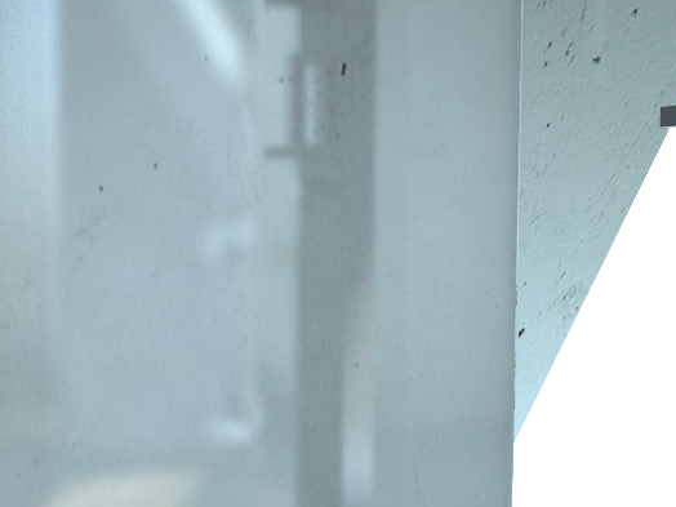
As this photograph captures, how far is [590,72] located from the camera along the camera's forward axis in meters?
1.47

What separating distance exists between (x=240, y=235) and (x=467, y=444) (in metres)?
0.46

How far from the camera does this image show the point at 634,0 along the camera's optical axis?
1388 millimetres

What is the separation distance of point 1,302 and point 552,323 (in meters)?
0.72

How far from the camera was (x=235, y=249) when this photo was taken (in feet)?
4.87

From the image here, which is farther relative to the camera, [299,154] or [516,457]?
[516,457]

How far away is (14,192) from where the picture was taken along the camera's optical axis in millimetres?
1375

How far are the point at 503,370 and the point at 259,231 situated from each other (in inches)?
16.7

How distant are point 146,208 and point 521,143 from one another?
543 mm

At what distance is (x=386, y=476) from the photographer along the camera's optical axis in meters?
1.58

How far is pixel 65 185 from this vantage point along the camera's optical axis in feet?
4.58

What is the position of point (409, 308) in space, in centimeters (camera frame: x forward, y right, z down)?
(159, 10, 8)

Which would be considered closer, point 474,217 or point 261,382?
point 261,382

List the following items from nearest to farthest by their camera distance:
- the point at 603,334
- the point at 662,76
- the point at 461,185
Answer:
the point at 662,76
the point at 603,334
the point at 461,185

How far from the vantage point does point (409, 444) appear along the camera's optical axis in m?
1.60

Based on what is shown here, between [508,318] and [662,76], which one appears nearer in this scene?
[662,76]

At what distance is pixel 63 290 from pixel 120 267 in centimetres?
8

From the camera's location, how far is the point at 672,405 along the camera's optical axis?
1326 mm

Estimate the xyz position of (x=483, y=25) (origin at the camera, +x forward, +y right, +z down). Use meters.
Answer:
(1.61, 0.20, -0.32)

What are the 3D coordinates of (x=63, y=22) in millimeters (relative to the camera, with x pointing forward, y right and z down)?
(1387, -329, -277)

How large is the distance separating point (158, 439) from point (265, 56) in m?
0.51

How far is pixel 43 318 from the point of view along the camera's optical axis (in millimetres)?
1393

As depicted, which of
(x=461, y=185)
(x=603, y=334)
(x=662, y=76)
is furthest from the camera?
(x=461, y=185)
